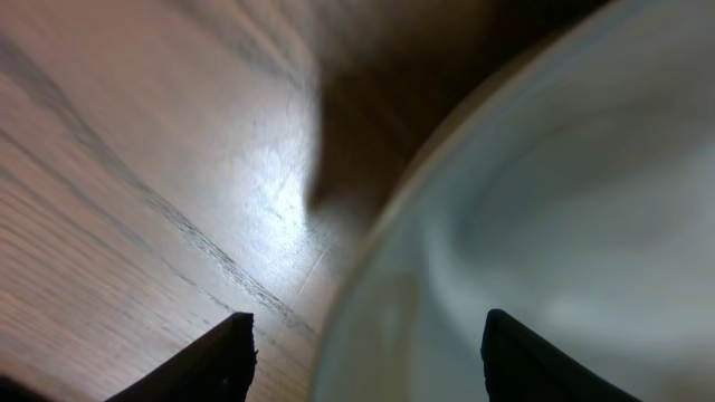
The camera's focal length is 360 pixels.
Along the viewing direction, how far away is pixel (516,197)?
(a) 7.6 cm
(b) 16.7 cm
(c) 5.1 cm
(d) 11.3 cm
d
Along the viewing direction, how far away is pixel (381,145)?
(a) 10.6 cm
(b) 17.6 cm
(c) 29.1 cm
a
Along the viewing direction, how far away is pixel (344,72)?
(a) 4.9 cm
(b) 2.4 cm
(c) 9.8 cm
c
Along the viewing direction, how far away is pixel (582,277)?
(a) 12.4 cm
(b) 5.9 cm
a
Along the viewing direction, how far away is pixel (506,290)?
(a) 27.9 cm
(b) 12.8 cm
b
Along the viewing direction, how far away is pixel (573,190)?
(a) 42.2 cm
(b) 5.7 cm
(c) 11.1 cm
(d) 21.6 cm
c
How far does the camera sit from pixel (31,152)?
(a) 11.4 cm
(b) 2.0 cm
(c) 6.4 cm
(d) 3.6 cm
a
